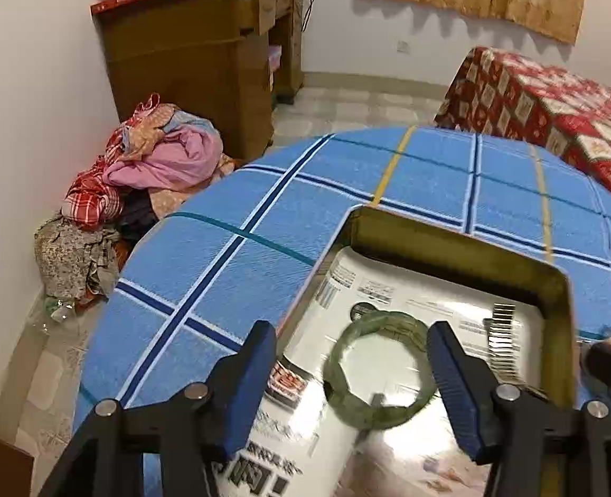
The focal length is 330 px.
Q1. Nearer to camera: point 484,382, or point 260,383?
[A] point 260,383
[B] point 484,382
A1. [B] point 484,382

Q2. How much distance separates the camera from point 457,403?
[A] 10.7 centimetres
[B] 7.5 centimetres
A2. [B] 7.5 centimetres

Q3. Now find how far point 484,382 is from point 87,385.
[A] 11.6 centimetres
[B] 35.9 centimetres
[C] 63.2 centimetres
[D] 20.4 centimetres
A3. [D] 20.4 centimetres

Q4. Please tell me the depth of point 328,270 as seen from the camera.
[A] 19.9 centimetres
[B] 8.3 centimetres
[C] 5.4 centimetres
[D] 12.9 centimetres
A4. [A] 19.9 centimetres

